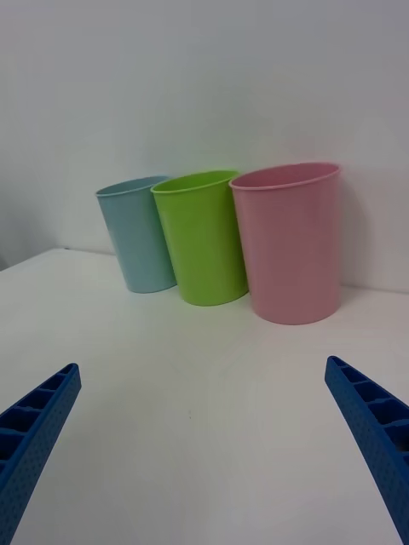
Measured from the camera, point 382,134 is forty-three centimetres away.
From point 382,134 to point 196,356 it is forty centimetres.
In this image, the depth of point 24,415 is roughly twelve centimetres.
